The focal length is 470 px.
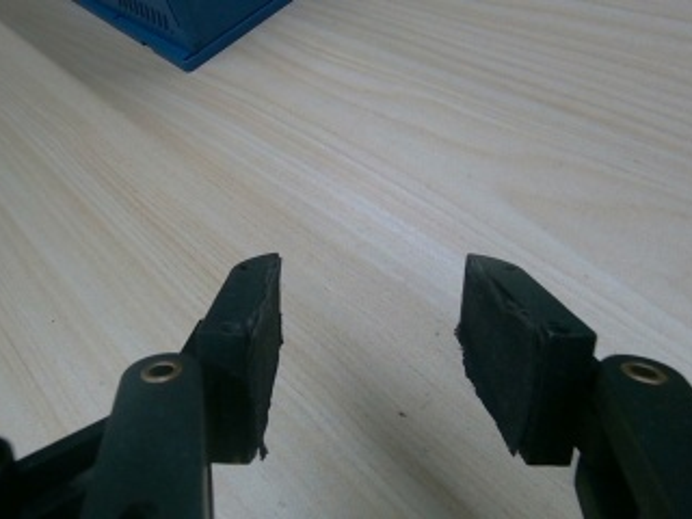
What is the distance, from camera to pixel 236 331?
0.233ft

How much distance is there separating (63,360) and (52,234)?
6.4 centimetres

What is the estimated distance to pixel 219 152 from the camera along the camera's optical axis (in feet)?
0.694

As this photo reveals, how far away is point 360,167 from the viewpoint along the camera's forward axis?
0.194 metres

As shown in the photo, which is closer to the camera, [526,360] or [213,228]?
[526,360]

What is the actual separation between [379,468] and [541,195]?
11.1cm

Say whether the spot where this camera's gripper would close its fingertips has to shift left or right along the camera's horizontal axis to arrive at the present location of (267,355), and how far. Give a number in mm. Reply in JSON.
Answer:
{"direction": "left", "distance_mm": 19}

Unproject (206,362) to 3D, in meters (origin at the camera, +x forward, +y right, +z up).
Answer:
(0.071, -0.022, -0.016)

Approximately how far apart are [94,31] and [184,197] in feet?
0.574

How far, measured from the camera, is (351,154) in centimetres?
19.9

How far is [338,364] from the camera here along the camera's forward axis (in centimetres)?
15.0

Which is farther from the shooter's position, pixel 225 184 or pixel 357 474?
pixel 225 184

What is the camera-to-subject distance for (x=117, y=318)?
0.171 meters

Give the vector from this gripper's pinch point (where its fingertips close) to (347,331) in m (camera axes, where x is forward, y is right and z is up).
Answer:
(0.043, -0.005, -0.015)

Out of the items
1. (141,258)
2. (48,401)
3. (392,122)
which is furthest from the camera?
(392,122)

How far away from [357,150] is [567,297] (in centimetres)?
10.0

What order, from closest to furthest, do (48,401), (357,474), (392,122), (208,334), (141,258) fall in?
1. (208,334)
2. (357,474)
3. (48,401)
4. (141,258)
5. (392,122)

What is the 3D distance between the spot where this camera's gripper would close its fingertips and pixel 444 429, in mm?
51

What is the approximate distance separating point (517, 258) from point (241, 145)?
128mm

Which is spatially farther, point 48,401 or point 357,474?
point 48,401

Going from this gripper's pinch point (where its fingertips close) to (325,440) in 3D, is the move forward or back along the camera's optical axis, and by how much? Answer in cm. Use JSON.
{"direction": "forward", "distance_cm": 2.5}

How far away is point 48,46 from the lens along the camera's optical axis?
290mm

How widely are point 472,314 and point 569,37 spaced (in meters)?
0.183

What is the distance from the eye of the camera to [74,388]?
0.158 meters

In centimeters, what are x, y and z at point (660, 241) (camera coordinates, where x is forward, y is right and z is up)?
(15.7, 10.3, 0.6)

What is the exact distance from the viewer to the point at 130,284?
0.179 meters

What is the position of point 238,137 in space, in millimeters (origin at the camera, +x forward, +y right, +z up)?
(216, -50, 57)
